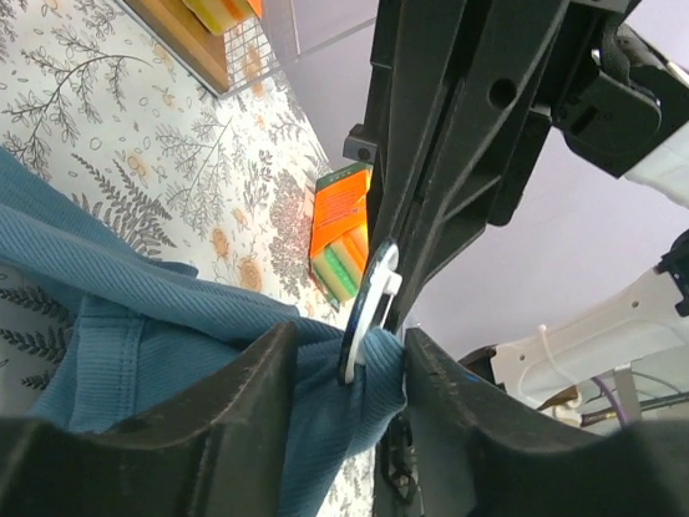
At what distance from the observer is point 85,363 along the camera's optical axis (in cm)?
16.7

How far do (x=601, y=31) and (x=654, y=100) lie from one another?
3.91 inches

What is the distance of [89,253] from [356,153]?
11.5cm

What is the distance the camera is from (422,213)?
15.1 centimetres

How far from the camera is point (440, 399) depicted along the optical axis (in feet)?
0.290

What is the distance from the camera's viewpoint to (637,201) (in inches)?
26.93

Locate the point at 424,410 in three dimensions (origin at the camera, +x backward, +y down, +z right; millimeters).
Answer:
(-99, 31, 16)

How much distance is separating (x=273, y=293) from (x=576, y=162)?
0.494m

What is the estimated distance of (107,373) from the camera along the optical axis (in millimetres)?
166

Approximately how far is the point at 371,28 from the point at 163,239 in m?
0.446

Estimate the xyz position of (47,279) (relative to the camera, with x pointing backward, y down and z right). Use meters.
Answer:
(-0.204, 0.009, -0.124)

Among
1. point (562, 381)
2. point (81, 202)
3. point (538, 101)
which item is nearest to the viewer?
point (538, 101)

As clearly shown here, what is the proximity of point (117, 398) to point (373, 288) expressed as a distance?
100 mm

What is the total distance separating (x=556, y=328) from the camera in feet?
1.615

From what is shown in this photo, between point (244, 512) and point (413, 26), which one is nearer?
point (244, 512)

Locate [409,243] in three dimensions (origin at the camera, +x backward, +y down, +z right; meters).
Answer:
(-0.149, -0.004, 0.020)

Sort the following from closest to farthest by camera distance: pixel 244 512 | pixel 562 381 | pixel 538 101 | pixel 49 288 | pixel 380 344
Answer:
pixel 244 512, pixel 380 344, pixel 538 101, pixel 49 288, pixel 562 381

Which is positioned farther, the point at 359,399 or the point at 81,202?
the point at 81,202

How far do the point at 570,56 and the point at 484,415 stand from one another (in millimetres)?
152

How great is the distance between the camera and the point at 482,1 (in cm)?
15.2

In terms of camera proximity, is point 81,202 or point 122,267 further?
point 81,202

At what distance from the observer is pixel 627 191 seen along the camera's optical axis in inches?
26.76

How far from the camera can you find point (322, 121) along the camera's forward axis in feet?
2.242
